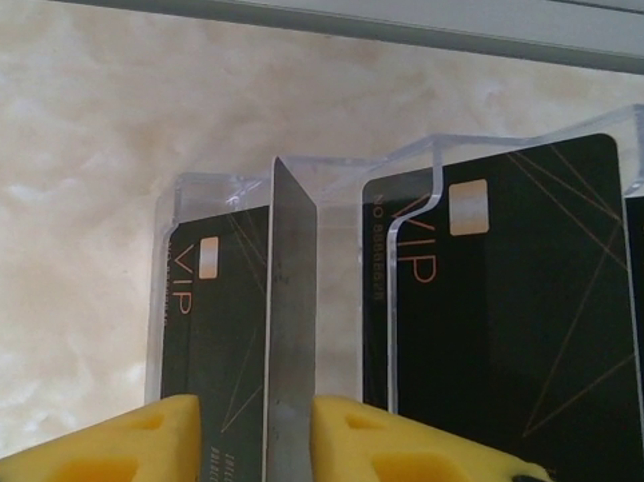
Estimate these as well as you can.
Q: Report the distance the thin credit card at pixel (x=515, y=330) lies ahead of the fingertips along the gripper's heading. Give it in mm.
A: 9 millimetres
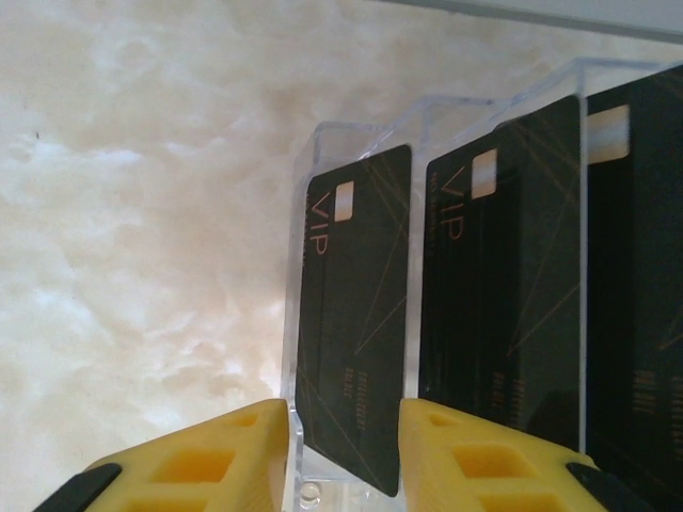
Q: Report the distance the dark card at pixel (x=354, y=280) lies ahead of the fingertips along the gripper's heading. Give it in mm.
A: 34 millimetres
